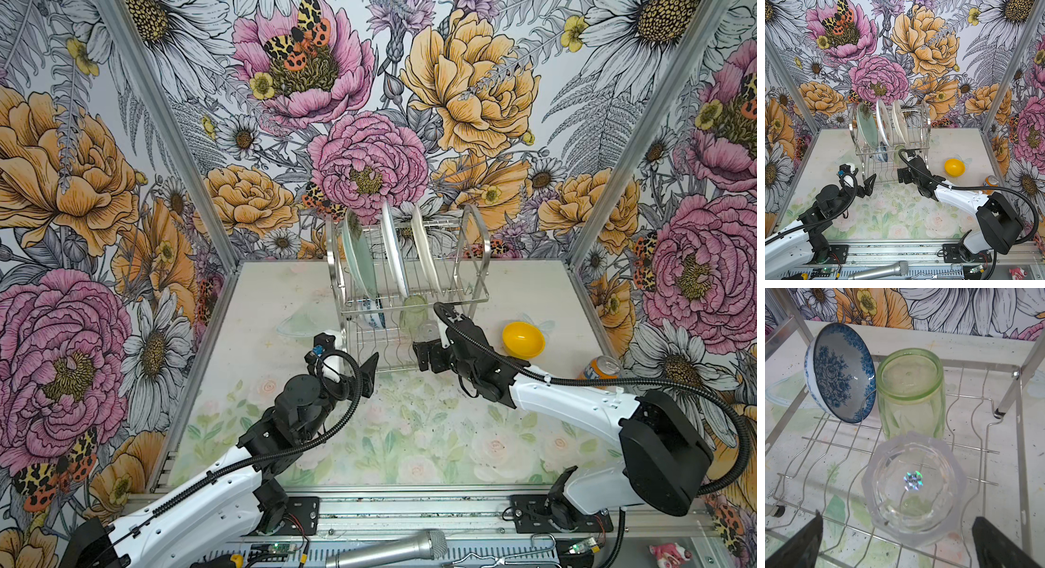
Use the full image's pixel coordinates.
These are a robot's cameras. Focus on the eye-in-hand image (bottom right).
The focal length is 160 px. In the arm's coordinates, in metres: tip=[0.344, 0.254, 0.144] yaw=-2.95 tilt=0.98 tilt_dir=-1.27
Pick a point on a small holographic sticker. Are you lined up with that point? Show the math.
Small holographic sticker: at (912, 480)
Going straight down, the gripper lands at: (896, 526)
Gap right in the picture ≈ 0.012 m
Gap up in the picture ≈ 0.024 m
Picture right, in the arm's axes = (cos(yaw), sin(yaw)) = (cos(-2.95), sin(-2.95)) = (-0.982, -0.190)
Picture up, in the arm's axes = (-sin(yaw), cos(yaw)) = (0.190, -0.982)
Move = gap right × picture right + gap up × picture up = 0.012 × (-0.982, -0.190) + 0.024 × (0.190, -0.982) = (-0.007, -0.026) m
Target = tip + move = (0.344, 0.254) + (-0.007, -0.026) = (0.337, 0.228) m
Distance to move = √((-0.007)² + (-0.026)²) = 0.027 m
Lined up (within 0.02 m)? 0.027 ≥ 0.02, so no
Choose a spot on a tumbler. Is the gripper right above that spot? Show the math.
Tumbler: at (911, 392)
Going straight down, the gripper lands at: (896, 526)
Gap right in the picture ≈ 0.014 m
Gap up in the picture ≈ 0.093 m
Picture right, in the arm's axes = (cos(yaw), sin(yaw)) = (cos(-2.95), sin(-2.95)) = (-0.982, -0.190)
Picture up, in the arm's axes = (-sin(yaw), cos(yaw)) = (0.190, -0.982)
Move = gap right × picture right + gap up × picture up = 0.014 × (-0.982, -0.190) + 0.093 × (0.190, -0.982) = (0.004, -0.094) m
Target = tip + move = (0.344, 0.254) + (0.004, -0.094) = (0.348, 0.160) m
Distance to move = √(0.004² + (-0.094)²) = 0.094 m
Lined up (within 0.02 m)? 0.094 ≥ 0.02, so no
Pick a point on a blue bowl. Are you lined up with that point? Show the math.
Blue bowl: at (838, 372)
Going straight down, the gripper lands at: (896, 526)
Gap right in the picture ≈ -0.100 m
Gap up in the picture ≈ 0.202 m
Picture right, in the arm's axes = (cos(yaw), sin(yaw)) = (cos(-2.95), sin(-2.95)) = (-0.982, -0.190)
Picture up, in the arm's axes = (-sin(yaw), cos(yaw)) = (0.190, -0.982)
Move = gap right × picture right + gap up × picture up = -0.100 × (-0.982, -0.190) + 0.202 × (0.190, -0.982) = (0.137, -0.179) m
Target = tip + move = (0.344, 0.254) + (0.137, -0.179) = (0.481, 0.075) m
Distance to move = √(0.137² + (-0.179)²) = 0.225 m
Lined up (within 0.02 m)? 0.225 ≥ 0.02, so no
